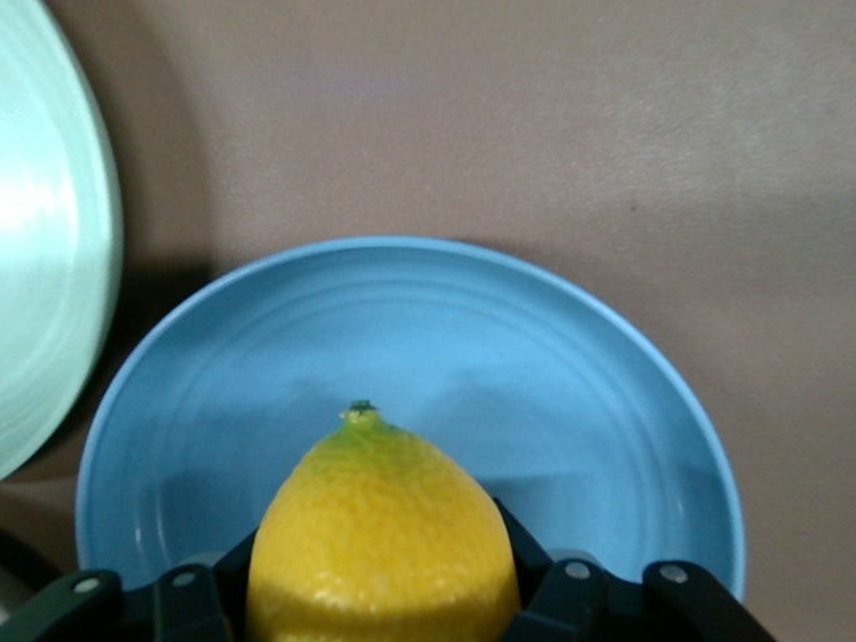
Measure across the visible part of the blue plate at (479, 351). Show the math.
True size: about 16.9 cm
Opposite edges: (100, 408), (708, 418)
Size in pixels = sqrt((708 - 100)^2 + (418 - 408)^2) = 608 px
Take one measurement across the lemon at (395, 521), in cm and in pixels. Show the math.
True size: about 5.1 cm
Opposite edges: (262, 521), (502, 521)
Size in pixels = 502 - 262 = 240 px
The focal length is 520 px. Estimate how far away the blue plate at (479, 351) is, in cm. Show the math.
Depth = focal length * true size / size in pixels = 520 * 16.9 / 608 = 14.5 cm
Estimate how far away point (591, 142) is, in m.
0.150
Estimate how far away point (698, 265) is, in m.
0.154
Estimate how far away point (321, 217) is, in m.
0.161
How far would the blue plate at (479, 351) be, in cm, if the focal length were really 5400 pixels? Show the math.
Depth = focal length * true size / size in pixels = 5400 * 16.9 / 608 = 150.1 cm
